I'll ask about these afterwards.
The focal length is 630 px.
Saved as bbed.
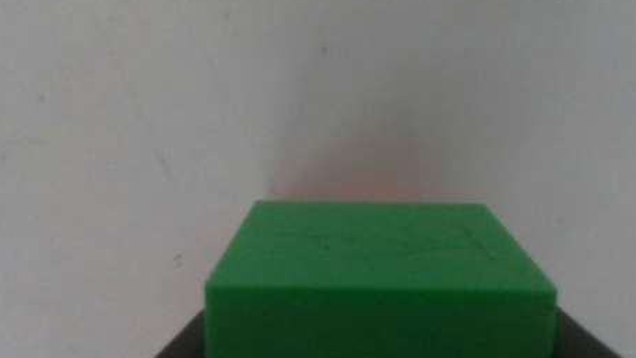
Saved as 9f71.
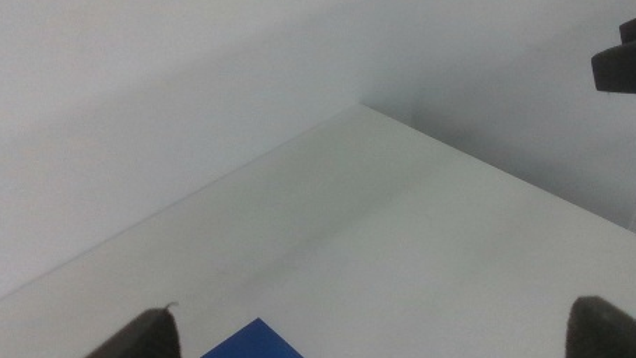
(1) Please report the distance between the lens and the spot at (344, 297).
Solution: 66.2 centimetres.
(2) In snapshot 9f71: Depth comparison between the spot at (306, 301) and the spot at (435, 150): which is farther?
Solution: The spot at (435, 150).
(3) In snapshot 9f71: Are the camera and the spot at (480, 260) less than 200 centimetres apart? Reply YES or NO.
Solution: YES.
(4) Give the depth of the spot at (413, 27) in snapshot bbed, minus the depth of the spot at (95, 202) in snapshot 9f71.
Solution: -53.2 centimetres.
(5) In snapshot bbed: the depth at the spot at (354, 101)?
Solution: 18.6 centimetres.
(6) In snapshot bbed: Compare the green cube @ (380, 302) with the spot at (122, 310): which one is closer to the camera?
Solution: The green cube @ (380, 302).
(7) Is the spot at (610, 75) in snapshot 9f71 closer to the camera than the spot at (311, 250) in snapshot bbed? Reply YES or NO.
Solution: NO.
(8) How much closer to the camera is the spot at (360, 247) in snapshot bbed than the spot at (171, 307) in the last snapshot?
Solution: 54.2 centimetres.
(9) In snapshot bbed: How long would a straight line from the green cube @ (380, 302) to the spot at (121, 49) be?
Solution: 12.3 centimetres.
